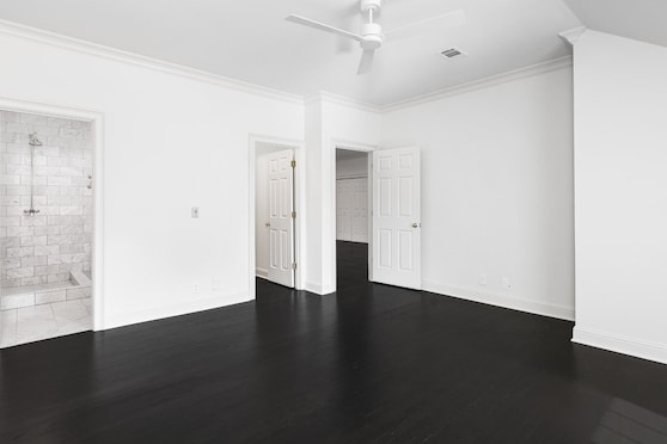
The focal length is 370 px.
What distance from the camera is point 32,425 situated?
2100 mm

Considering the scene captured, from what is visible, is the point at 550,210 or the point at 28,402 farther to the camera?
the point at 550,210

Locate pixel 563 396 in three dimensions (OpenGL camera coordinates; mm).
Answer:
(1482, -1127, -2474)

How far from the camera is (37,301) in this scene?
462cm

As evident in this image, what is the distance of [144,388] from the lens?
2.55 m

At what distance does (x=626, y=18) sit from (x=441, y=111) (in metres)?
2.40

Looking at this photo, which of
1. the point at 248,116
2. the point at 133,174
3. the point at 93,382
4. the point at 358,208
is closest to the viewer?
the point at 93,382

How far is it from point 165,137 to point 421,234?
3.51 metres

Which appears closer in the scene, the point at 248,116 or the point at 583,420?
the point at 583,420

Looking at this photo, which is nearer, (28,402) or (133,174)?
(28,402)

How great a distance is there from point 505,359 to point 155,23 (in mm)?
3969

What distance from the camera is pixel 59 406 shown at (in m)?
2.29

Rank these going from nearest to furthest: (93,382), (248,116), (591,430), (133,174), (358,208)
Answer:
(591,430) → (93,382) → (133,174) → (248,116) → (358,208)

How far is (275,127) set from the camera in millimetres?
4957

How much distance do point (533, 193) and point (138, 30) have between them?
432 centimetres

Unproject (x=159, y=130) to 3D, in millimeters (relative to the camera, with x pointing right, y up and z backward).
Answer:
(-1858, 978, -3930)

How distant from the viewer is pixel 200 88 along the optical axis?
167 inches

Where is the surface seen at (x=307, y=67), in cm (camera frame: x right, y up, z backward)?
(-28, 169, -403)

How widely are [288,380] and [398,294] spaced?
8.94ft

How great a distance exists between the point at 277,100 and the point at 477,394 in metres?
4.06

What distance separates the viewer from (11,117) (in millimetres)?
5002

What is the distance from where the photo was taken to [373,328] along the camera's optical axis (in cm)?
375

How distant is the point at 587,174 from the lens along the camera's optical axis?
11.0 ft
